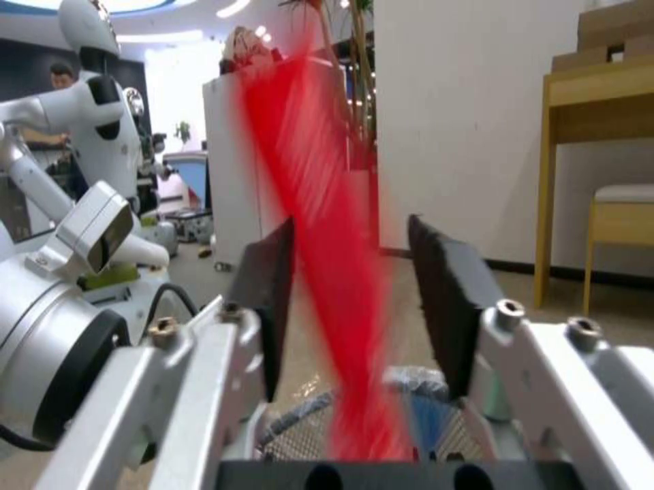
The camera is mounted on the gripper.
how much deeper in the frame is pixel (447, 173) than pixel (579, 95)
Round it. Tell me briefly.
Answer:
It's 0.8 meters farther away.
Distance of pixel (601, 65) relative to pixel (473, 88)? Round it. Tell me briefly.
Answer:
Somewhere around 0.7 meters.
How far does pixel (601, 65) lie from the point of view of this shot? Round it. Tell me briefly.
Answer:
Approximately 1.3 meters.
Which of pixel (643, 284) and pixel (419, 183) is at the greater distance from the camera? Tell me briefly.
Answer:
Pixel (419, 183), by depth.
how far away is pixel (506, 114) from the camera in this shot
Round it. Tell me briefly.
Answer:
Approximately 1.9 meters.
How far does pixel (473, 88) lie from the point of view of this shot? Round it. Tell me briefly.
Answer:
It's 2.0 meters away.
